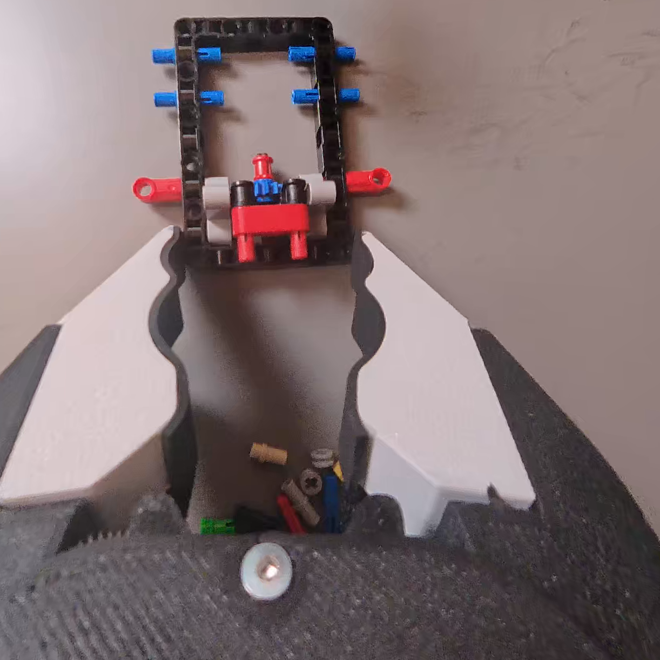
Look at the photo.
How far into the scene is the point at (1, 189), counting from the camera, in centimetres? The camera is 13.1 centimetres from the point at (1, 189).
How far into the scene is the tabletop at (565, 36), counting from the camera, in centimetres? The camera is 17.0 centimetres from the tabletop at (565, 36).
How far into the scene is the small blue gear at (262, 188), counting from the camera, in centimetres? The camera is 13.5 centimetres from the small blue gear at (262, 188).
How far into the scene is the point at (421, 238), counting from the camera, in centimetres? The camera is 16.3 centimetres from the point at (421, 238).
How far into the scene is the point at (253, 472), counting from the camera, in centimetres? The camera is 15.5 centimetres from the point at (253, 472).
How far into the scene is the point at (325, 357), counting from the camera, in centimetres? The camera is 15.8 centimetres from the point at (325, 357).
